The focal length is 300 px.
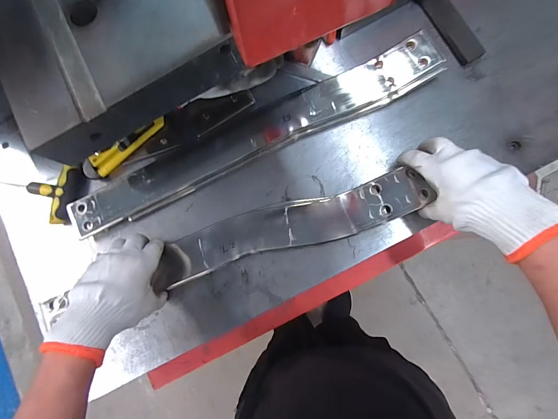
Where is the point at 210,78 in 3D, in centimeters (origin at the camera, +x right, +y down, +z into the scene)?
(-8.3, -15.9, 36.5)

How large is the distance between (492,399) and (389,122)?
134.3 centimetres

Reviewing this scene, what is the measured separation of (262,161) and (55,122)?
0.833 ft

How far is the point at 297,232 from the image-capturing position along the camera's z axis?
1.351 ft

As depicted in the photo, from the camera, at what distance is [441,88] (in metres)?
0.436

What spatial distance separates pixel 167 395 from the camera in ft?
4.298

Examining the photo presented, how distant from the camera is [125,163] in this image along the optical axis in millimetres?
470

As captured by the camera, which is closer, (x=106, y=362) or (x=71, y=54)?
(x=71, y=54)

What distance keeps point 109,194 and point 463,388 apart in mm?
1448

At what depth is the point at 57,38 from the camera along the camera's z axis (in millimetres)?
355

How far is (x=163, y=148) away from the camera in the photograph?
0.468 meters

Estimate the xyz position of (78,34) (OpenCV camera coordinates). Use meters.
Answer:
(-0.231, -0.201, 0.348)

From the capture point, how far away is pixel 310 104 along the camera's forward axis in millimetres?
440

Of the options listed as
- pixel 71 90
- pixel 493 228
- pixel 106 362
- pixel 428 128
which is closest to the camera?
pixel 493 228

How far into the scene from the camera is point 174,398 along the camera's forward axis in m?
1.310

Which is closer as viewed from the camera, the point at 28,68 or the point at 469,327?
the point at 28,68

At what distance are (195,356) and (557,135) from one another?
0.624 m

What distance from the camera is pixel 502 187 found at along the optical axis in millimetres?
294

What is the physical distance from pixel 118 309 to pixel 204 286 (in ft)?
0.418

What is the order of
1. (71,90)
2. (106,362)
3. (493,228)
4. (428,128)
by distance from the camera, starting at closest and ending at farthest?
1. (493,228)
2. (71,90)
3. (428,128)
4. (106,362)

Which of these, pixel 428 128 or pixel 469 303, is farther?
pixel 469 303

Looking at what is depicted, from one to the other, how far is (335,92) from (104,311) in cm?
40.0

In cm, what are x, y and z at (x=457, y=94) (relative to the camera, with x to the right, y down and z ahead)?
(25.6, -16.4, 43.3)
